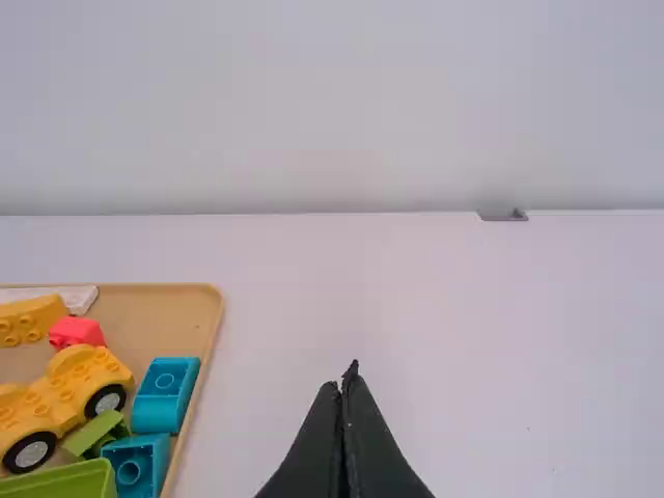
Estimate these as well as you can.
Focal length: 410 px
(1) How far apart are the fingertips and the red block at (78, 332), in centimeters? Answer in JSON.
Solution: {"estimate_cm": 31.4}
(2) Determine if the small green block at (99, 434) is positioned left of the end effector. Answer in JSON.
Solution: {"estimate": true}
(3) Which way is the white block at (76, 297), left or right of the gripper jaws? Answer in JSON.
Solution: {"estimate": "left"}
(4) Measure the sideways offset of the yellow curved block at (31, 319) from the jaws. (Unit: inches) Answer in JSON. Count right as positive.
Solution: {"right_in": -10.5}
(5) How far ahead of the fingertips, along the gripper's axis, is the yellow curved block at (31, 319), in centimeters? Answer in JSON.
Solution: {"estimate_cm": 21.5}
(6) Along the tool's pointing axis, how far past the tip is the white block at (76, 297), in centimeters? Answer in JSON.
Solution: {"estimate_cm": 26.1}
